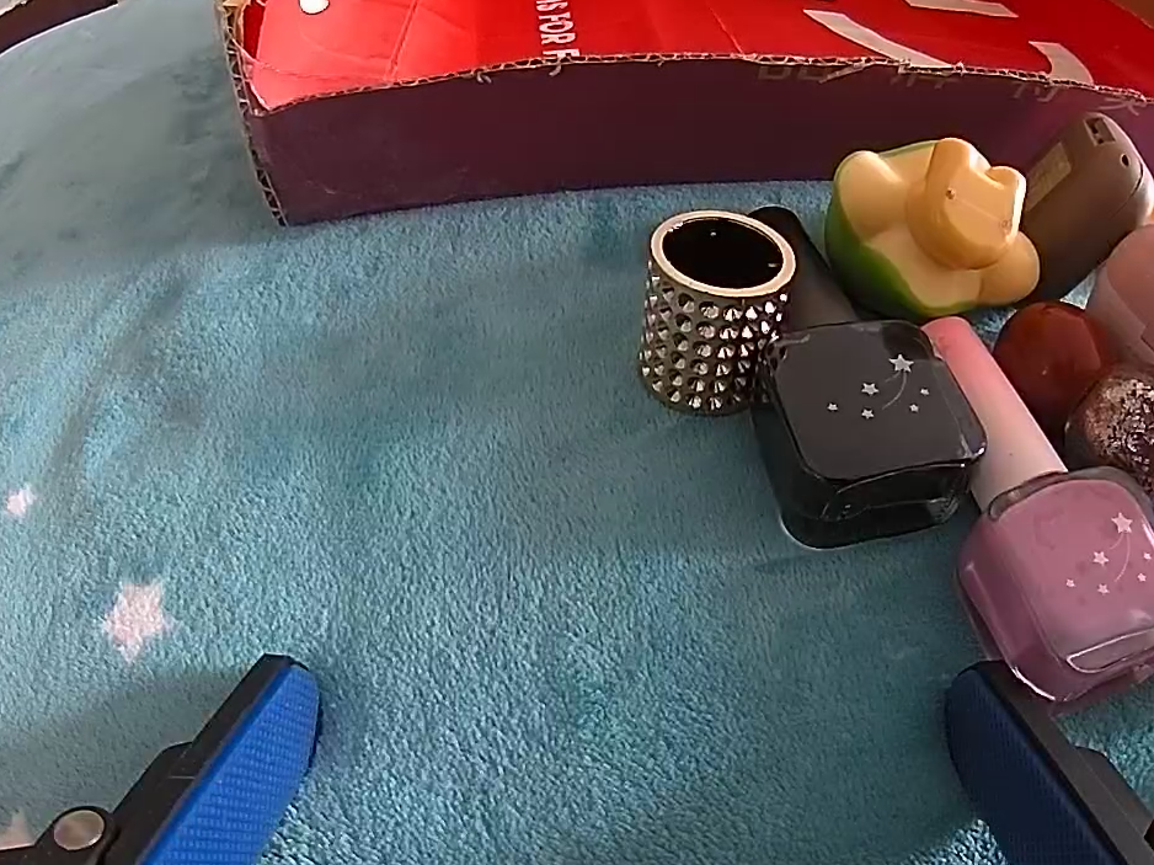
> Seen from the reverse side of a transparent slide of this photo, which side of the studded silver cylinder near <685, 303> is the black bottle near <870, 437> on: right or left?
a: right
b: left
b
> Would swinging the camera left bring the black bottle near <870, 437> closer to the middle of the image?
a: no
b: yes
a
